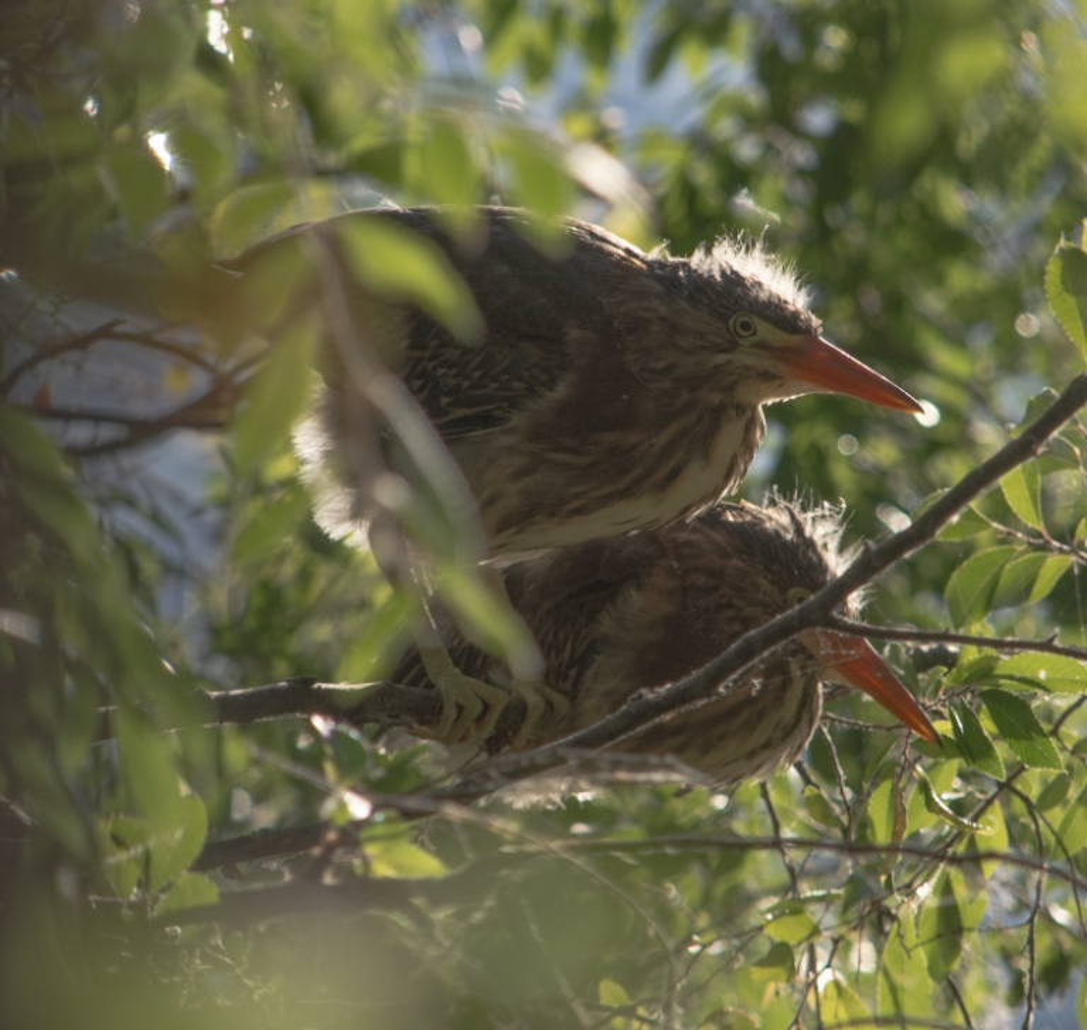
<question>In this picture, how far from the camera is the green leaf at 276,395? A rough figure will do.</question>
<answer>40 cm</answer>
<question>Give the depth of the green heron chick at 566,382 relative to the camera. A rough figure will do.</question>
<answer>67 cm</answer>
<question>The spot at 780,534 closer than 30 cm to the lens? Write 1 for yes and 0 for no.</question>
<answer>0</answer>
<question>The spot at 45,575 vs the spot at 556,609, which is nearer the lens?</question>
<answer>The spot at 45,575</answer>
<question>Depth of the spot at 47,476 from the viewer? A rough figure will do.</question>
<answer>42 cm</answer>
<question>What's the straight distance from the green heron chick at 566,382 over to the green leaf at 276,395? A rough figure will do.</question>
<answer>28 cm</answer>
